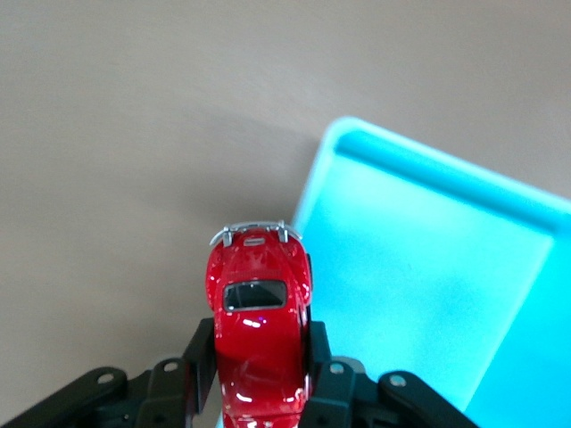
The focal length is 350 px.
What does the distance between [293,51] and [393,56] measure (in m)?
0.081

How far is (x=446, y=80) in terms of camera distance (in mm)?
283

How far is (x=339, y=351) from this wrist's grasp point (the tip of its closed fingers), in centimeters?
18.8

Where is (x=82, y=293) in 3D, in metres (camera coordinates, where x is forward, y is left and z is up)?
(0.322, 0.193, -0.074)

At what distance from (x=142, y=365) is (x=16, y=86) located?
0.896 feet

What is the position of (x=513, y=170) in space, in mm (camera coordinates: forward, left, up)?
(295, -195, 39)

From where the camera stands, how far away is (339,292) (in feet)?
1.040

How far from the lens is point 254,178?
0.300 metres

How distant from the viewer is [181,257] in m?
0.313

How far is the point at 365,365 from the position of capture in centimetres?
32.9

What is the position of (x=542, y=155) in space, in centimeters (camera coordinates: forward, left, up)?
(29.3, -21.8, 5.1)

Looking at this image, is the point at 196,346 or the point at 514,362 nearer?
the point at 196,346

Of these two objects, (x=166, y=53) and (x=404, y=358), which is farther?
(x=404, y=358)

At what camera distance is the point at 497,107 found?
28.6 cm

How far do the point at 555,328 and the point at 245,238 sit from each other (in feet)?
0.914

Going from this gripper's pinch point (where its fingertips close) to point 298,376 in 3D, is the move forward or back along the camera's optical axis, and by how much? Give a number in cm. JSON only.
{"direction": "back", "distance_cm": 3.4}

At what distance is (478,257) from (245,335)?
26.0 centimetres

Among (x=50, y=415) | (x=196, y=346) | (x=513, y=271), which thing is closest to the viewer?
(x=50, y=415)

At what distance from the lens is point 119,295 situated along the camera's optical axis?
0.321 meters

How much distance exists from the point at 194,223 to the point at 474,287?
0.260 meters

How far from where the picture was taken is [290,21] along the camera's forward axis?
277 millimetres

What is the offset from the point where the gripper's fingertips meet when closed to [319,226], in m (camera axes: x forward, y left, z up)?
(0.143, -0.039, 0.050)

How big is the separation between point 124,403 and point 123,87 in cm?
26.2

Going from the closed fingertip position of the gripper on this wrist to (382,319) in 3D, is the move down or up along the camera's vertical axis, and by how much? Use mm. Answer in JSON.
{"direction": "down", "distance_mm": 38}

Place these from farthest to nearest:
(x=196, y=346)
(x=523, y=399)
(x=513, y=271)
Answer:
1. (x=513, y=271)
2. (x=523, y=399)
3. (x=196, y=346)

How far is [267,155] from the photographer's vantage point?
296 mm
